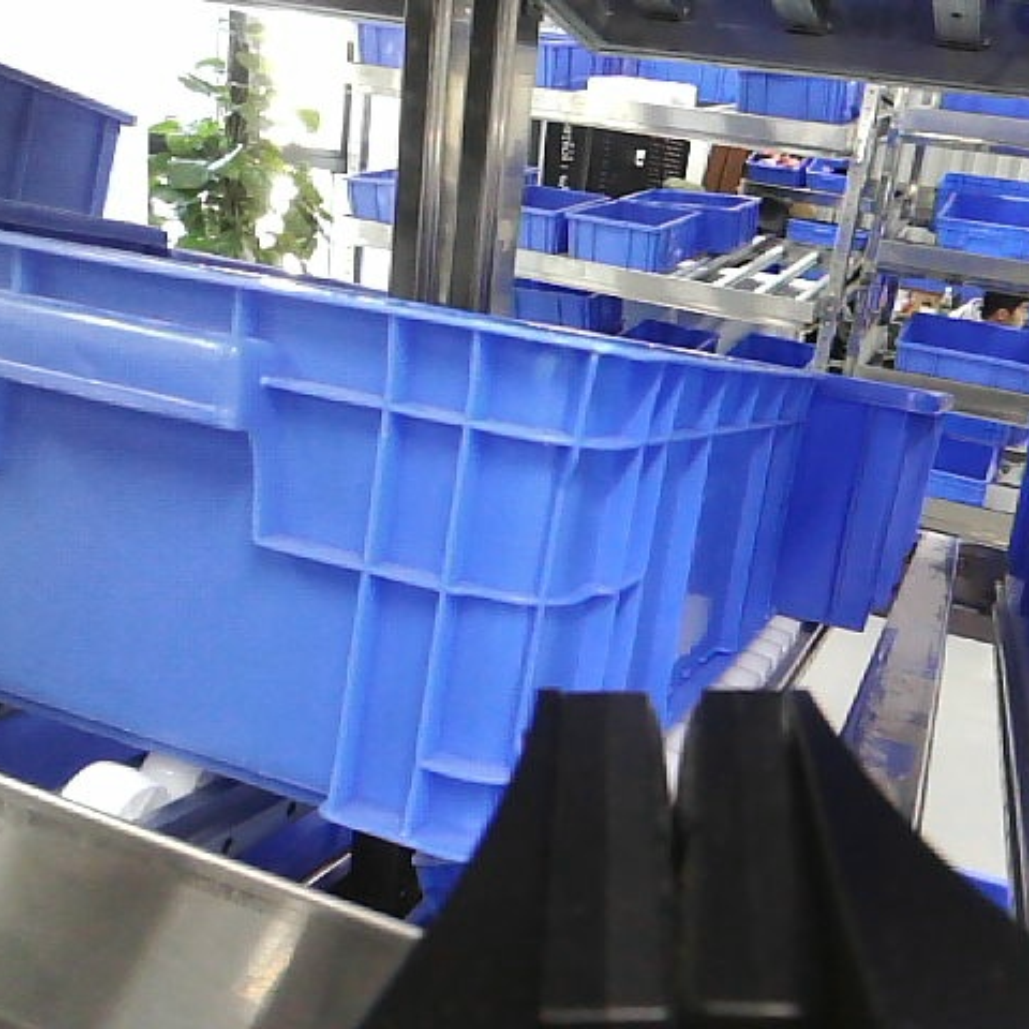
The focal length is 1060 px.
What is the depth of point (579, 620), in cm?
33.4
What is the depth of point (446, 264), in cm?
104.8
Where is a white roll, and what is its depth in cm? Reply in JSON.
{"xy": [108, 787], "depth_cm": 34.4}
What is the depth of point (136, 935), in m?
0.27
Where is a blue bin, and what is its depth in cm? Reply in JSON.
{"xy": [871, 440], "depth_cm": 70.2}
